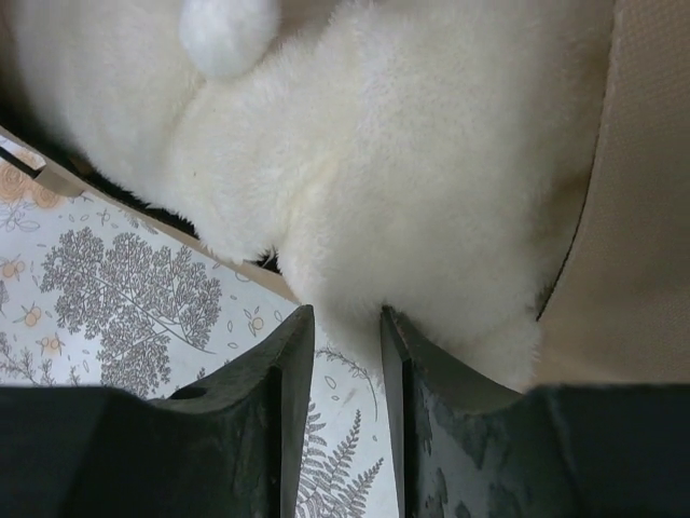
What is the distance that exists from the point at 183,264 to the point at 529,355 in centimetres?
22.3

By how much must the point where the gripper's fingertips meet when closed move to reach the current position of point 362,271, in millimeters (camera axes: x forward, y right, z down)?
(-1, 7, -17)

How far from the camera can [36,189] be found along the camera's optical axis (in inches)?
12.98

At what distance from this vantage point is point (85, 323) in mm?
294

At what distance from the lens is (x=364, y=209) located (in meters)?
0.143

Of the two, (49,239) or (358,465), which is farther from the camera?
(49,239)

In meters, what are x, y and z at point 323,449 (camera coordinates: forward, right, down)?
(0.239, -0.014, 0.106)

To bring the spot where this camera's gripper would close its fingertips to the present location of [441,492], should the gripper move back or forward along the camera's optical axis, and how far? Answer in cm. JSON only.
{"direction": "back", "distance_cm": 8.4}

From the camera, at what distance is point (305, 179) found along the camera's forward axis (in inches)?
5.99

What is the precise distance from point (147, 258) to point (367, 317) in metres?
0.203

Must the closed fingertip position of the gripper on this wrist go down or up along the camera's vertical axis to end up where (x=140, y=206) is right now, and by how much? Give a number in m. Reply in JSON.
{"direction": "up", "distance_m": 0.050}

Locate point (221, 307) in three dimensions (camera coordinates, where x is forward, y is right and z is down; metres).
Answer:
(0.272, -0.082, 0.028)

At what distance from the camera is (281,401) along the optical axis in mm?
84

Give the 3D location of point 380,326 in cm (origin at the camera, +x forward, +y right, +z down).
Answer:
(15.1, 1.1, 2.2)

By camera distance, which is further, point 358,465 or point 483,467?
point 358,465

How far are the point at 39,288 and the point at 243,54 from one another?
0.880ft

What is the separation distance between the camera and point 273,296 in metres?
0.263

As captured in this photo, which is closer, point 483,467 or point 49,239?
point 483,467

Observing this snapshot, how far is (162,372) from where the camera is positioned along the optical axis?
10.72 inches

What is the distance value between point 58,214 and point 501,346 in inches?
13.01

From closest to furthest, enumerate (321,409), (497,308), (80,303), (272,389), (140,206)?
(272,389) < (497,308) < (140,206) < (321,409) < (80,303)

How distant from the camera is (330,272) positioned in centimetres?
15.0

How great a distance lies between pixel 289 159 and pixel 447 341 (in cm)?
8.8

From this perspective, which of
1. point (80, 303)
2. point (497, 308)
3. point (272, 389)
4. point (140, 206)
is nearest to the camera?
point (272, 389)

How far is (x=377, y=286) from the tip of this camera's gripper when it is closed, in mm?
16

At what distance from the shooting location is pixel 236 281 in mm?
272

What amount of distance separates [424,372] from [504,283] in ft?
0.230
